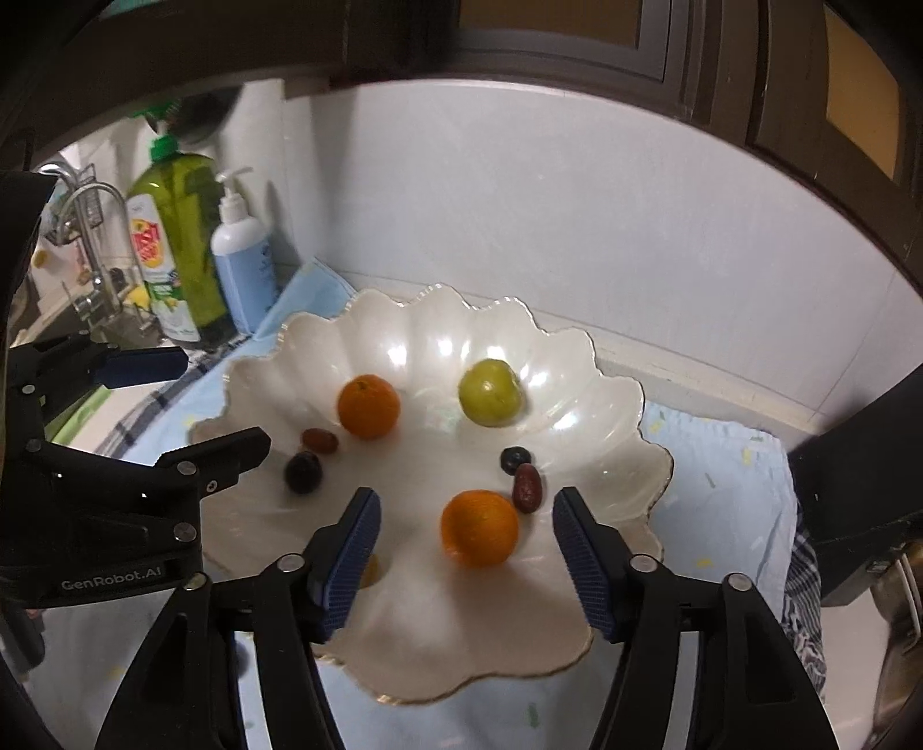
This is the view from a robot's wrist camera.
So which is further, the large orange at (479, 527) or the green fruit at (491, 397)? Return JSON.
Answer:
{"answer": "green fruit"}
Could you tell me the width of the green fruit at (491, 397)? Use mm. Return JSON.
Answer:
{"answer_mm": 44}
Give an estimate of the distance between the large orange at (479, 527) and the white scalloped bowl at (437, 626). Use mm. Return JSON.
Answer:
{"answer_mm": 58}
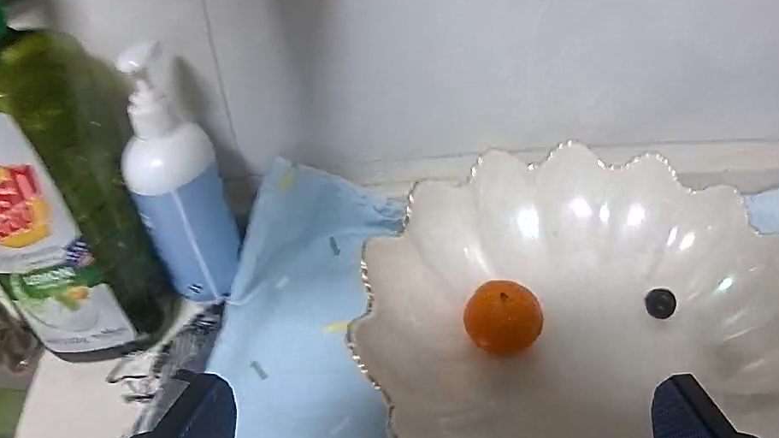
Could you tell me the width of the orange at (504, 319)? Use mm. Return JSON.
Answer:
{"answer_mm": 46}
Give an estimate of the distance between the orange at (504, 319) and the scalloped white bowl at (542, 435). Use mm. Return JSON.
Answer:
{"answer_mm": 70}
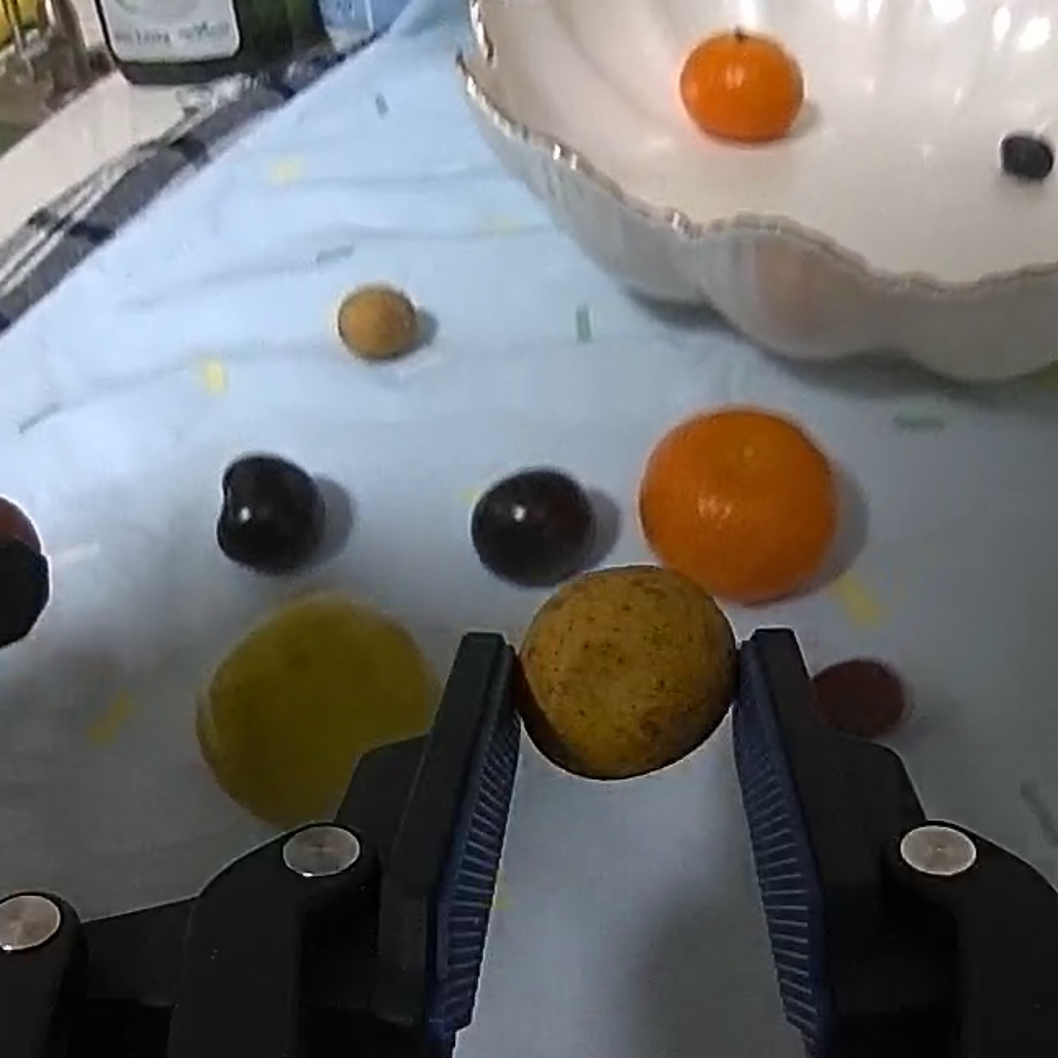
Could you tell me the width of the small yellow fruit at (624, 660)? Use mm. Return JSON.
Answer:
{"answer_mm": 24}
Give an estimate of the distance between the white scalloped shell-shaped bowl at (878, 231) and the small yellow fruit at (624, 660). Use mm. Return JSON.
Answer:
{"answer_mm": 253}
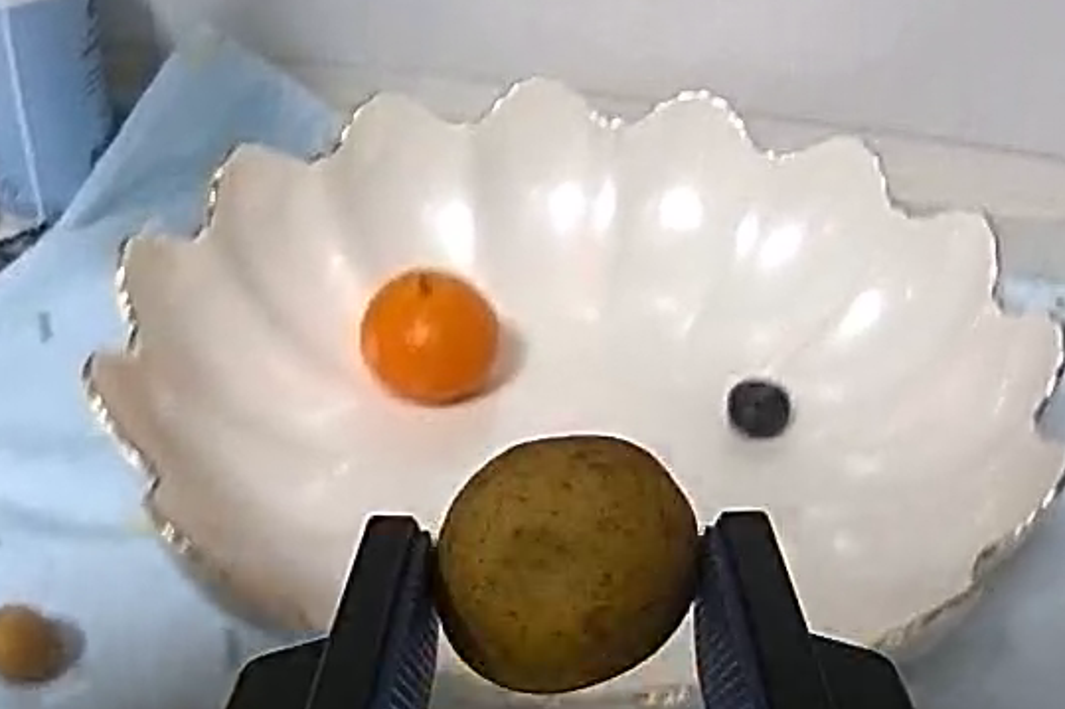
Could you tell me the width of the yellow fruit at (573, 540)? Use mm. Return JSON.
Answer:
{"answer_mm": 25}
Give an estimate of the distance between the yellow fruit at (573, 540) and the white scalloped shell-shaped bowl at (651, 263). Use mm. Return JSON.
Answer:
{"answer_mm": 346}
